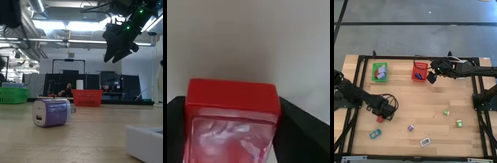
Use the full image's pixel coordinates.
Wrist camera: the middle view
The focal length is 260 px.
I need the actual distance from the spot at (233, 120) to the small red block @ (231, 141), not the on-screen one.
1.0cm
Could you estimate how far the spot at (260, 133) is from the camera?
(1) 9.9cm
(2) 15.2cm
1
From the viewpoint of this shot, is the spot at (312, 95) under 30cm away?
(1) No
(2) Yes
2
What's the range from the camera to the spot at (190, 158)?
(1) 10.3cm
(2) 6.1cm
1
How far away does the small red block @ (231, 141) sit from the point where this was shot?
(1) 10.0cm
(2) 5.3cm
1
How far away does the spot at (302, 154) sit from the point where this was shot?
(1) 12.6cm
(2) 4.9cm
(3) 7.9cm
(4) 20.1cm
3
